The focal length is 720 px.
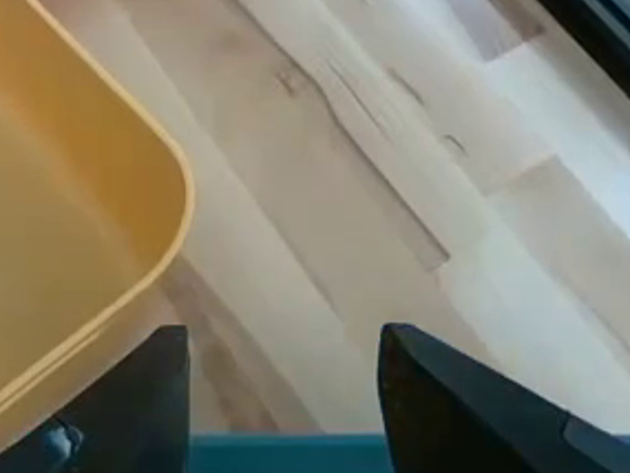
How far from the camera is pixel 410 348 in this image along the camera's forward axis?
3.85 inches

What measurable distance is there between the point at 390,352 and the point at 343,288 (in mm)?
195

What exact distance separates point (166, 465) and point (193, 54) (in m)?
0.277

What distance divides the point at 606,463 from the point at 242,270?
0.765ft

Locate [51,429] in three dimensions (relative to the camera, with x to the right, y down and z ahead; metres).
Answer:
(-0.026, 0.019, 0.069)

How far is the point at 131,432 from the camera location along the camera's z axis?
0.069 m

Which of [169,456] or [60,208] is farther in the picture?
[60,208]

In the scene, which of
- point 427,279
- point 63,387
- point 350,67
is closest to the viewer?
point 63,387

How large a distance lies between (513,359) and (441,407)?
0.224m

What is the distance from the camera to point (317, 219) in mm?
309

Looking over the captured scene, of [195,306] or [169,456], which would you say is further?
[195,306]

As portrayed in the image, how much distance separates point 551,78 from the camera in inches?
14.09

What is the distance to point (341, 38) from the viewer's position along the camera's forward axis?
0.348 metres

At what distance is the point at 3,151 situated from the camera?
0.955 ft

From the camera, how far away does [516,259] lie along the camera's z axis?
31.7cm

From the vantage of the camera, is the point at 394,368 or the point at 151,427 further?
the point at 394,368

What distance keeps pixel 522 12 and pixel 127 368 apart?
0.337 m

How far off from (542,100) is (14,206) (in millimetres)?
244

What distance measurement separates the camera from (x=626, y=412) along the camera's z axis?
0.298m

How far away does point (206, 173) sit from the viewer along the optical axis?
1.012 feet

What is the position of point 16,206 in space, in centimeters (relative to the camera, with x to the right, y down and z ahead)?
(-12.2, -1.2, 28.2)

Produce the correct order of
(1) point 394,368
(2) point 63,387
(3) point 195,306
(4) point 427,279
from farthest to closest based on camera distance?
(4) point 427,279 > (3) point 195,306 > (2) point 63,387 > (1) point 394,368

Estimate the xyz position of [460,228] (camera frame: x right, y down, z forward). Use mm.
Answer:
(61, -3, 318)
